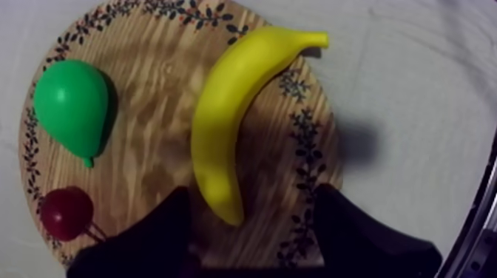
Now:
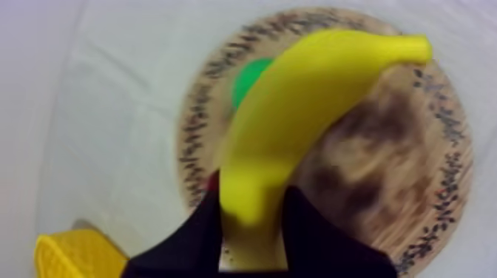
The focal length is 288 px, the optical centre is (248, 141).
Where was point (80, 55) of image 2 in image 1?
out of view
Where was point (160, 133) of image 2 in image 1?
[11, 174]
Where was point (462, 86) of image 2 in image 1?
[295, 28]
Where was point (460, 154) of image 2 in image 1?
[315, 110]
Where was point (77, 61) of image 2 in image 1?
out of view
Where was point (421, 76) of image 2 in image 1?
[234, 32]
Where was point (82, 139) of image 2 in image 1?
out of view
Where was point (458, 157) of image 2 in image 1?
[314, 115]
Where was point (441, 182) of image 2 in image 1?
[301, 153]
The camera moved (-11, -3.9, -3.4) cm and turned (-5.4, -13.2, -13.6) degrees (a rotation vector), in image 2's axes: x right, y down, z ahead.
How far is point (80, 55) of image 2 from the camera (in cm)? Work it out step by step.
In image 1: out of view, so can't triangulate
Depth ≈ 38.8 cm
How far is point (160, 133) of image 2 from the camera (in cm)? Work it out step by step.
In image 1: (11, 174)
Lens distortion: too large to triangulate
Depth ≈ 35.5 cm
